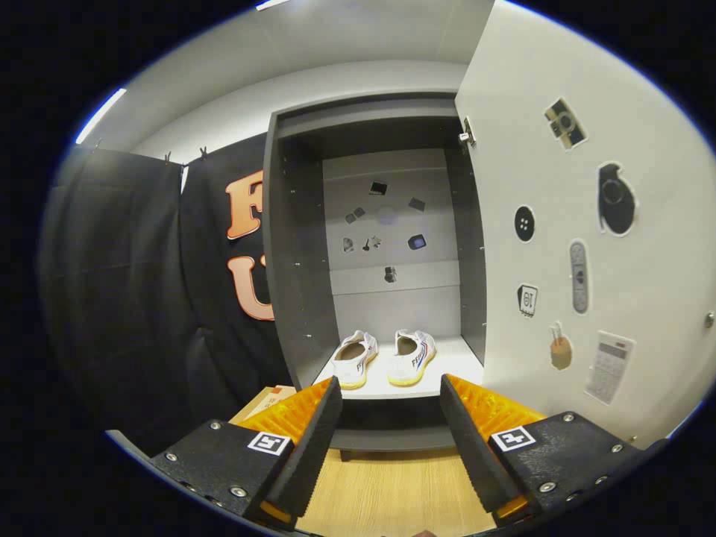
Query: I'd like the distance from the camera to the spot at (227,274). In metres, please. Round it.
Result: 0.83 m
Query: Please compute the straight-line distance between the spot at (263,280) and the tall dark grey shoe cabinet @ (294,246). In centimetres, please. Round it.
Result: 41 cm
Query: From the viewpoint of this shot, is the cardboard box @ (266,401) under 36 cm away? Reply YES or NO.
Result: NO
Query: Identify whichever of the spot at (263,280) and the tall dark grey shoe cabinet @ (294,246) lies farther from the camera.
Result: The spot at (263,280)
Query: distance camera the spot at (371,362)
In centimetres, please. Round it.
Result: 49 cm
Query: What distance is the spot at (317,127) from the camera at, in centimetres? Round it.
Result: 38 cm
